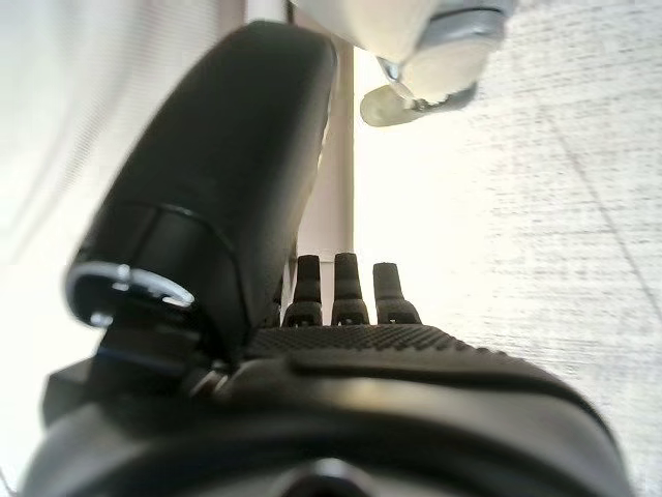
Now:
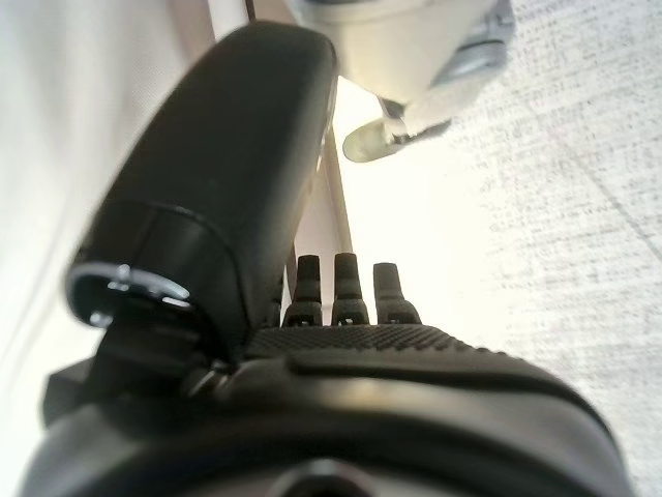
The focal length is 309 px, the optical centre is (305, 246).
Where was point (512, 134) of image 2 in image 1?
[533, 118]
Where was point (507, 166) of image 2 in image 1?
[521, 151]
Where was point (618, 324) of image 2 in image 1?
[594, 322]
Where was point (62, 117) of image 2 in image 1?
[74, 22]
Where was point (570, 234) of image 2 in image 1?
[568, 229]
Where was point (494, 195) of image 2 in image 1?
[503, 179]
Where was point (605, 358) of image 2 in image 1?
[575, 352]
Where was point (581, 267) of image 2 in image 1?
[572, 263]
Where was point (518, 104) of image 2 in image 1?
[546, 88]
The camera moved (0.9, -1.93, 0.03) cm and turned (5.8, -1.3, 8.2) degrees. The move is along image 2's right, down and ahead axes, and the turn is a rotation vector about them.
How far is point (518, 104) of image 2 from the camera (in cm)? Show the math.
Match in image 1: (546, 88)
Lens distortion: small
Without the rotation = (546, 88) rotated by (-5.8, 1.3, -8.2) degrees = (523, 92)
Disparity in y = 92 - 104 = -12 px
Pixels from centre = 92 - 246 = -154 px
Depth = (focal length · move down - pixels from centre · move ahead) / disparity = (309 · (-1.93) - (-154) · 0.03) / (-12) = (-596.37 - (-4.62)) / (-12) = -591.75 / (-12) = 49.3 cm
